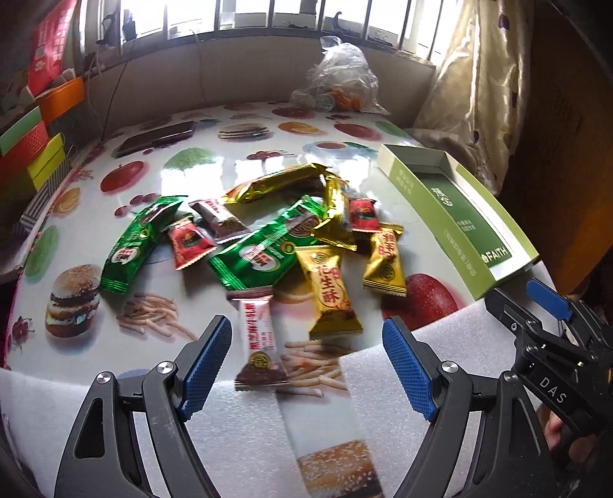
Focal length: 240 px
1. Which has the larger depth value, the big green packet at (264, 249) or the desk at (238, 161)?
The desk.
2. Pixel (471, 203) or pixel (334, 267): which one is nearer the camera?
Pixel (334, 267).
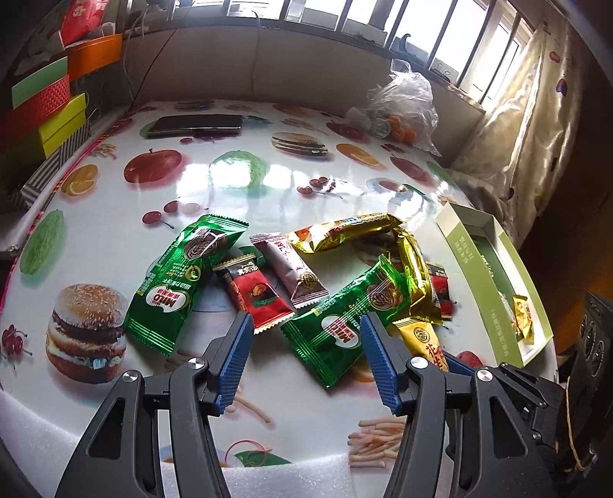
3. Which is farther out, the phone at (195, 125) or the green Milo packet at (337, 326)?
The phone.
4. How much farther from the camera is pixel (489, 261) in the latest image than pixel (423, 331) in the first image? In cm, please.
12.5 centimetres.
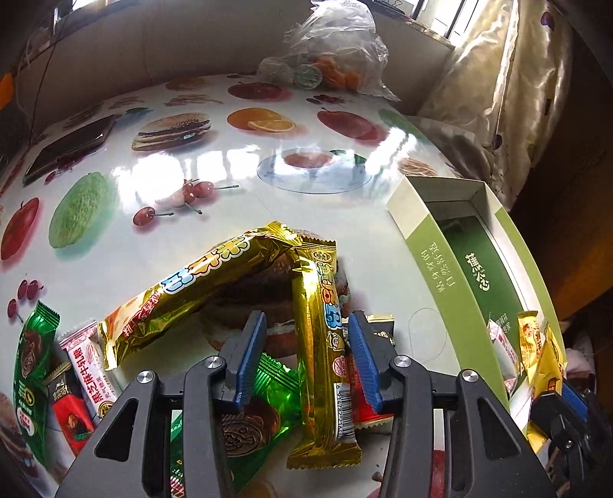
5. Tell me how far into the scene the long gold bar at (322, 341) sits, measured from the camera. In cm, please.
~10.4 centimetres.
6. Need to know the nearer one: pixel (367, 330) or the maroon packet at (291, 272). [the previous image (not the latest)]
Pixel (367, 330).
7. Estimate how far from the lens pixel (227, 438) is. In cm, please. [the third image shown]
~8.2 centimetres.
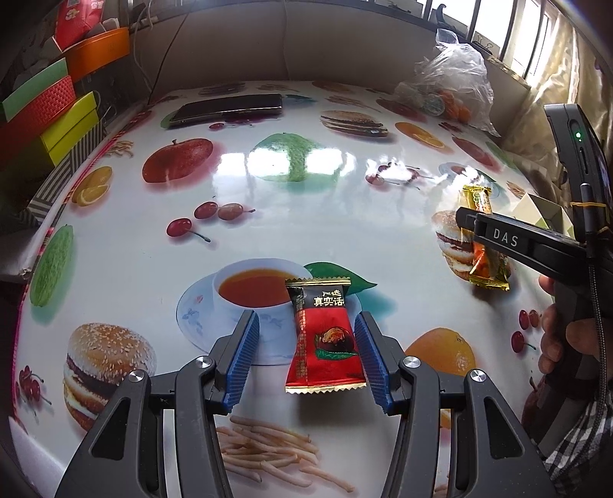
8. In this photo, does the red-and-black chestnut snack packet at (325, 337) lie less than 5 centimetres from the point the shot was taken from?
No.
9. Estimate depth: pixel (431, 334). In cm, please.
~12.9 centimetres.
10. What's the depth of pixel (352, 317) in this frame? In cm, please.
~13.3 centimetres.
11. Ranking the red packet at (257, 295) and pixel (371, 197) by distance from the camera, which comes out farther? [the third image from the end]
Pixel (371, 197).
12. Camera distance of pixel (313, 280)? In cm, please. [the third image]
~12.3 centimetres.
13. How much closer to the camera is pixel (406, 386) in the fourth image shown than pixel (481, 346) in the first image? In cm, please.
8.9 centimetres.
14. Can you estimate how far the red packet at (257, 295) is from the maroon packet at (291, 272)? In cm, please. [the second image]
~3.2 centimetres.
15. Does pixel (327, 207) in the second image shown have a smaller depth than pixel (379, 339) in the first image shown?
No.
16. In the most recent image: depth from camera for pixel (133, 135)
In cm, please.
~24.8 centimetres.
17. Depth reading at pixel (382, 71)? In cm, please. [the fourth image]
~39.4 centimetres.
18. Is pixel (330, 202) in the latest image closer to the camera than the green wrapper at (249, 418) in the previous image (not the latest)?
No.
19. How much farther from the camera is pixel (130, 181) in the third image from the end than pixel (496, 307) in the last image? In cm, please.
7.9 centimetres.
